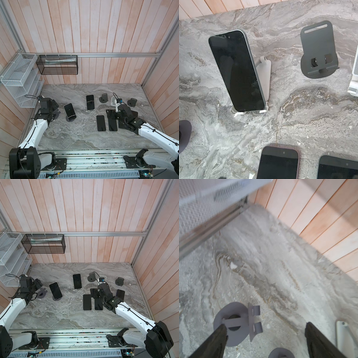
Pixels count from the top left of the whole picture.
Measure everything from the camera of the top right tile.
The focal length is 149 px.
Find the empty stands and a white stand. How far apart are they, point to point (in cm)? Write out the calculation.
Empty stands: at (318, 48), depth ≈ 27.6 cm
White stand: at (265, 71), depth ≈ 35.8 cm
Offset in the image plane ≈ 11.4 cm
Depth offset = 35.8 - 27.6 = 8.2 cm
Total distance = sqrt(offset in the image plane^2 + depth offset^2) = sqrt(11.4^2 + 8.2^2) = 14.0 cm
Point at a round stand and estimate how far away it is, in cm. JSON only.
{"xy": [180, 135], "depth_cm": 35.3}
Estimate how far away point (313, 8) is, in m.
0.424
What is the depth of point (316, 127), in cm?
27.5
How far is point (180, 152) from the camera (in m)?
0.333
